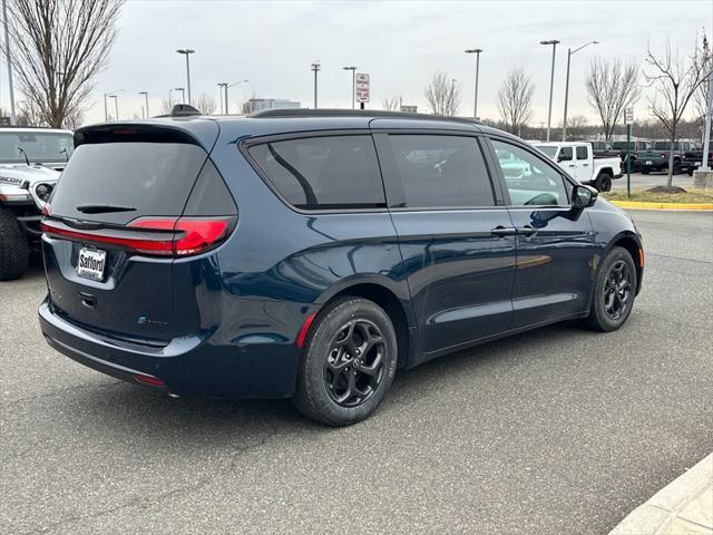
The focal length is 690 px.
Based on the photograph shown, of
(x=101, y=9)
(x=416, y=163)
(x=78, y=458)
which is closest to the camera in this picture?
(x=78, y=458)

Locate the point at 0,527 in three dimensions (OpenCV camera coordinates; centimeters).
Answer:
(-147, 108, 287)

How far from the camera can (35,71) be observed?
58.5 feet

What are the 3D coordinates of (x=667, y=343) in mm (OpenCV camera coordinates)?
(2489, 610, 5539)

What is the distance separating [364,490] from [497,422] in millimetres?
1096

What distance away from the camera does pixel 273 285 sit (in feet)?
11.3

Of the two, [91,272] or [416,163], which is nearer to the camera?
[91,272]

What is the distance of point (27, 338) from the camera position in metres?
5.64

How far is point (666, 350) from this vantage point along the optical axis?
5363mm

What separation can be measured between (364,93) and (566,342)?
10.1 metres

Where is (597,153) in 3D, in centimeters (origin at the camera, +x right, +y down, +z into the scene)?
(948, -449, 2723)

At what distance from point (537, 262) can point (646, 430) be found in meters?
1.48

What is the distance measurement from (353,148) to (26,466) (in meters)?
2.39

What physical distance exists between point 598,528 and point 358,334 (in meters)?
1.60

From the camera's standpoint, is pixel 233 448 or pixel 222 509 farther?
pixel 233 448

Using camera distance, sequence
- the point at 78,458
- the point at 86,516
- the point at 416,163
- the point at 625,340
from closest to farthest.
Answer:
the point at 86,516
the point at 78,458
the point at 416,163
the point at 625,340

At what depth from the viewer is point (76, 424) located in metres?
3.92

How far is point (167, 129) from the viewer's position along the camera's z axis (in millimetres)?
3557

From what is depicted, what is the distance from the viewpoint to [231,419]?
4.01 meters

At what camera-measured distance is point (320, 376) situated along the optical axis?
145 inches

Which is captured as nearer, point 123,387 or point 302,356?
point 302,356

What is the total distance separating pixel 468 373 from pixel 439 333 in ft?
2.09

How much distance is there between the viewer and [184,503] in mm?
3072
